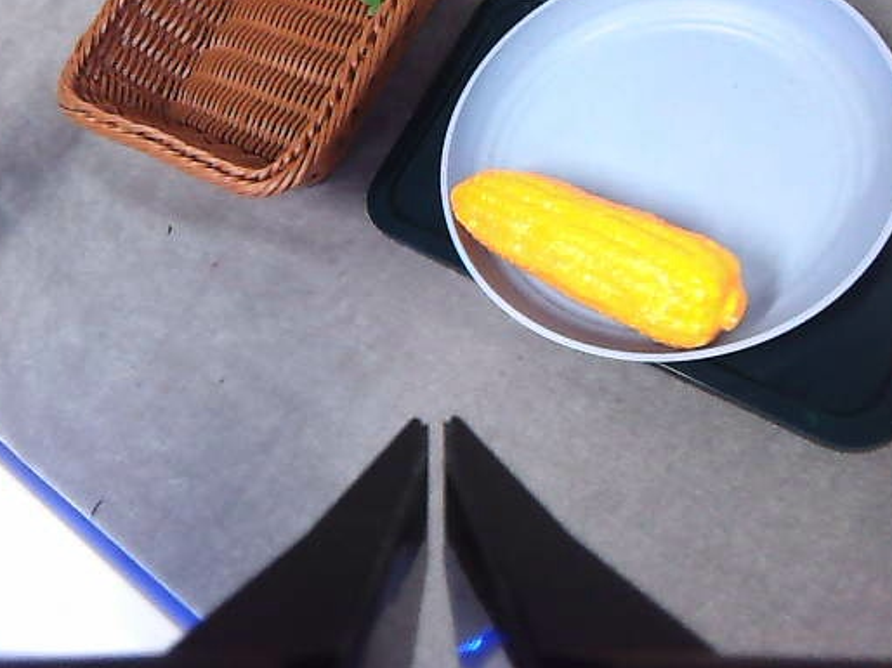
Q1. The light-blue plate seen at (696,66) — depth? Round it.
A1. That's 15 in.

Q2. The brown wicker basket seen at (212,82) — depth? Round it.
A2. That's 19 in.

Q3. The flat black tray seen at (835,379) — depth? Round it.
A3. That's 12 in.

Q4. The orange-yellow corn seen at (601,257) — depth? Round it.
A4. That's 12 in.

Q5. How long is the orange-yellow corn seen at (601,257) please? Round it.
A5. About 5 in, I think.

